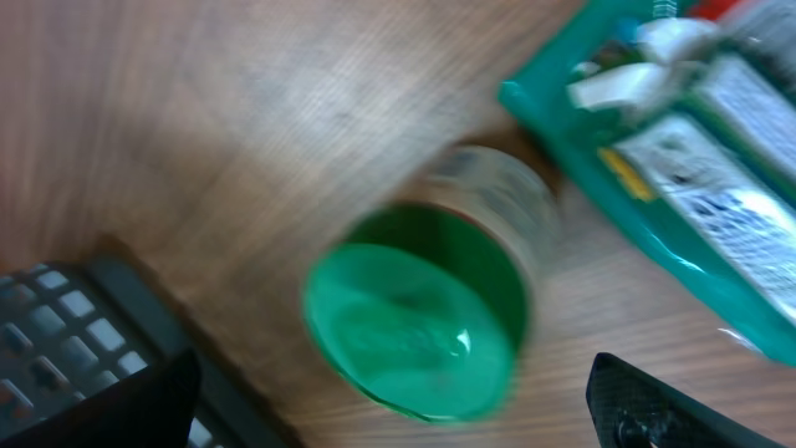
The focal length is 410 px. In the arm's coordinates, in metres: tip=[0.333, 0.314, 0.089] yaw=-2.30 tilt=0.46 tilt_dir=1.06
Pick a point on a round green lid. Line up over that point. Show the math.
Round green lid: at (417, 330)
Where the gripper would land: (420, 326)
Offset right in the picture ≈ -0.001 m
Offset up in the picture ≈ -0.002 m
Picture right, in the arm's axes = (cos(yaw), sin(yaw)) = (cos(-2.30), sin(-2.30)) = (-0.666, -0.746)
Picture up, in the arm's axes = (-sin(yaw), cos(yaw)) = (0.746, -0.666)
Move = offset right · picture right + offset up · picture up = -0.001 · (-0.666, -0.746) + (-0.002) · (0.746, -0.666) = (-0.001, 0.002) m
Goal = tip + move = (0.333, 0.314) + (-0.001, 0.002) = (0.332, 0.316) m
Distance to move = √((-0.001)² + 0.002²) = 0.002 m
Lined up to begin with (within 0.02 m)? 0.002 < 0.02, so yes
